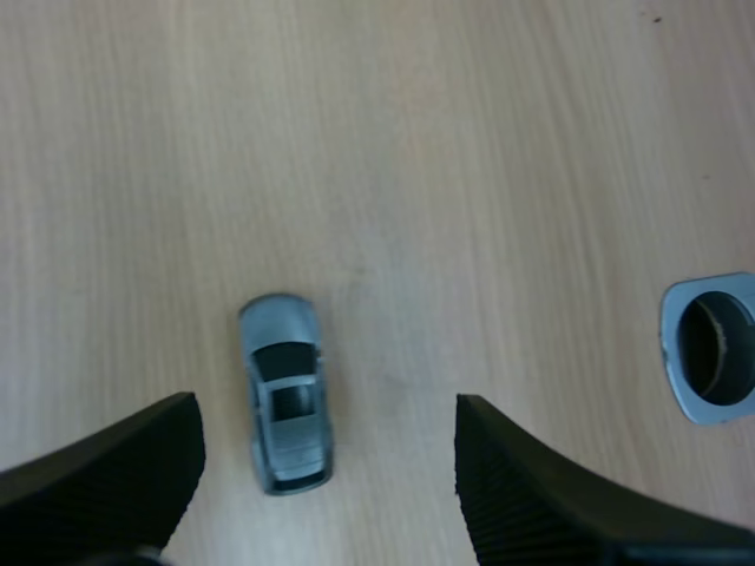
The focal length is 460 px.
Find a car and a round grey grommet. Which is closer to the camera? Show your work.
Car: pixel (291, 439), depth ≈ 14.7 cm
Round grey grommet: pixel (706, 313), depth ≈ 22.2 cm
Compare the depths: 14.7 < 22.2
Closer to the camera: car
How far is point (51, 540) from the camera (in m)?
0.064
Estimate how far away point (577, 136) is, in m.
0.213
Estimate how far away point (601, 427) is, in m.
0.201
